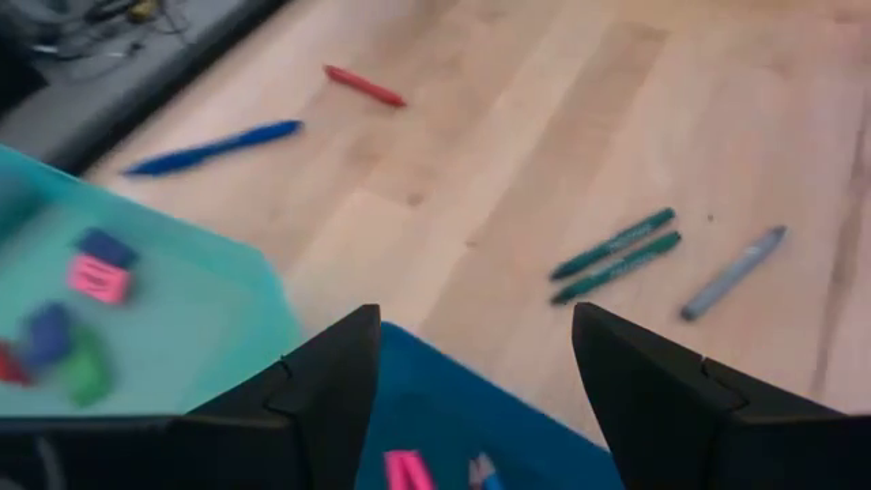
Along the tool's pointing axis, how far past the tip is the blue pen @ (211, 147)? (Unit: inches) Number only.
9.6
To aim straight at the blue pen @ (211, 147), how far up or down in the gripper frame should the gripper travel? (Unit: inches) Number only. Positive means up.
0.5
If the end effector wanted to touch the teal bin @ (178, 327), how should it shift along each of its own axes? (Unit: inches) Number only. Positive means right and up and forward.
-6.7, -3.2, 5.4
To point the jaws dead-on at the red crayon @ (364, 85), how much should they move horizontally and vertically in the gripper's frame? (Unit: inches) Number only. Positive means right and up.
-2.8, 2.3
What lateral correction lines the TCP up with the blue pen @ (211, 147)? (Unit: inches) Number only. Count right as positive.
-7.3
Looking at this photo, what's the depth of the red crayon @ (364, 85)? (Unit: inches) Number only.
14.0
